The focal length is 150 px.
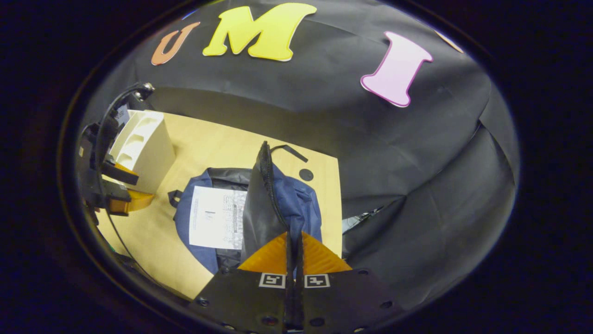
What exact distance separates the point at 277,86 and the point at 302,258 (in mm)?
491

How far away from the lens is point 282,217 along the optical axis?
146 millimetres

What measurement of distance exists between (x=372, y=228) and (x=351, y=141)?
638 mm

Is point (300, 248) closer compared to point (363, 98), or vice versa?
point (300, 248)

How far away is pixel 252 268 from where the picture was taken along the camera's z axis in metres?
0.083

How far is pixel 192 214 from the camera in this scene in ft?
1.075

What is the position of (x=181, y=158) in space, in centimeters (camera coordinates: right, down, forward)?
(-38.5, -9.1, 42.9)

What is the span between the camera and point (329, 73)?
0.314 meters

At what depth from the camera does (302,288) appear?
0.062 metres

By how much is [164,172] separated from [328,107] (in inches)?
22.81

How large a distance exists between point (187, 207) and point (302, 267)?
1.227ft

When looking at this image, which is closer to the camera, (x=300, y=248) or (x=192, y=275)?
(x=300, y=248)

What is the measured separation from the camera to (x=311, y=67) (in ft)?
1.022

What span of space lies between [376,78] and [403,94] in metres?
0.100

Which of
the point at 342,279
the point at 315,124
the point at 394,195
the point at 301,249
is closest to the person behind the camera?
the point at 342,279

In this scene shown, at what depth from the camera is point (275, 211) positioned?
0.150 metres

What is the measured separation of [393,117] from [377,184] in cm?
39.7

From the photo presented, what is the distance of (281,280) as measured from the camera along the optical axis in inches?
2.67

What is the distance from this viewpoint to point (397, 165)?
531mm

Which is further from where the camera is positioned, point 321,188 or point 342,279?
point 321,188

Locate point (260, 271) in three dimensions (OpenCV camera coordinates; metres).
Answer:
(-0.020, 0.066, 0.081)

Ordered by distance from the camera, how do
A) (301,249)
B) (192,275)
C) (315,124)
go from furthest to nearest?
(315,124)
(192,275)
(301,249)

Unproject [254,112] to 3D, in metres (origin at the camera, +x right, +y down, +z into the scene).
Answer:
(-0.137, -0.288, 0.498)
